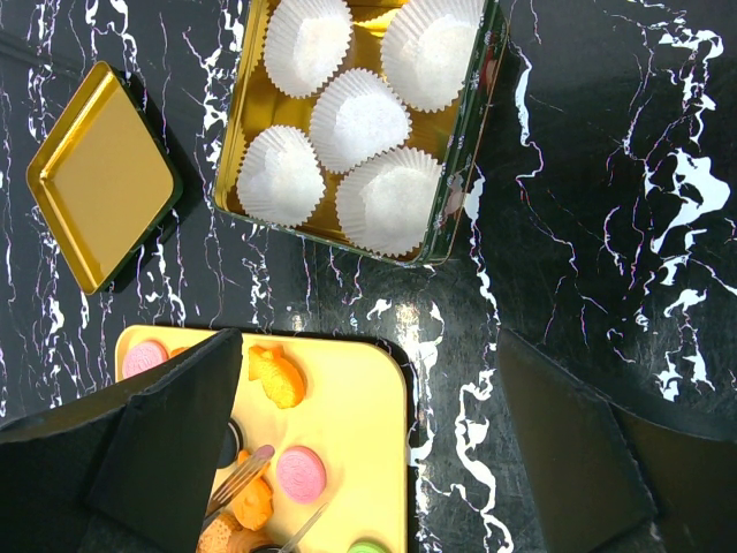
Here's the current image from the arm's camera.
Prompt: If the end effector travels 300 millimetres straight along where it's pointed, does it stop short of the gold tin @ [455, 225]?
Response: No

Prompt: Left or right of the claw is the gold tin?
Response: right

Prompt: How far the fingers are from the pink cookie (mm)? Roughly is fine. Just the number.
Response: 257

